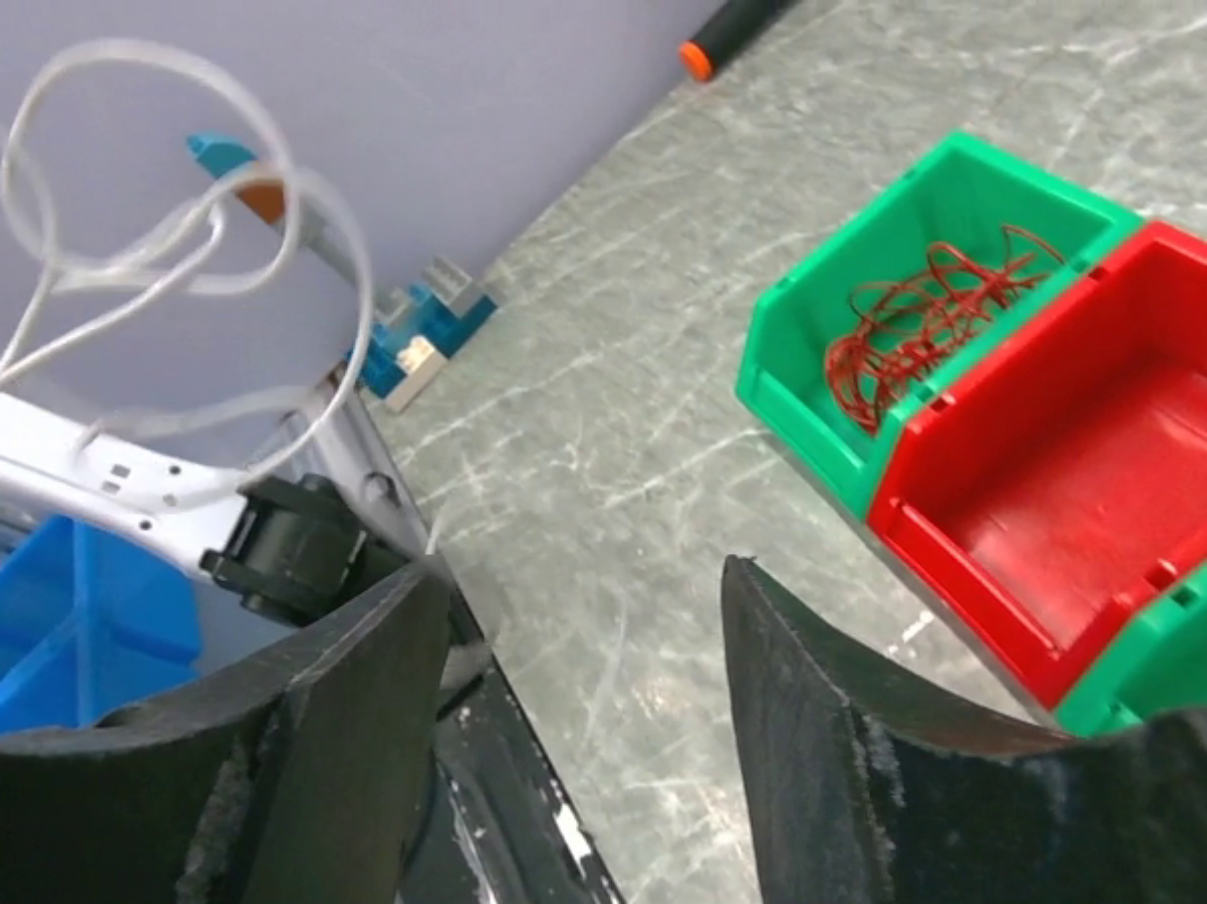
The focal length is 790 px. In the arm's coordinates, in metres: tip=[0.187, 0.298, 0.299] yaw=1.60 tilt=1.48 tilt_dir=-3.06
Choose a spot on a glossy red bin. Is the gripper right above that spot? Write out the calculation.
Glossy red bin: pixel (1053, 491)
Where the gripper would land: (919, 823)
Error right in the picture ~ 0.095 m
Error up in the picture ~ 0.144 m
Picture right, in the arm's axes = (cos(yaw), sin(yaw)) = (cos(1.60), sin(1.60)) = (-0.029, 1.000)
Picture up, in the arm's axes = (-sin(yaw), cos(yaw)) = (-1.000, -0.029)
Move = error right * picture right + error up * picture up = 0.095 * (-0.029, 1.000) + 0.144 * (-1.000, -0.029) = (-0.147, 0.091) m
Goal = tip + move = (0.187, 0.298) + (-0.147, 0.091) = (0.040, 0.389) m
Distance to move = sqrt((-0.147)**2 + 0.091**2) = 0.173 m
Lined up (within 0.02 m)? 0.173 >= 0.02, so no
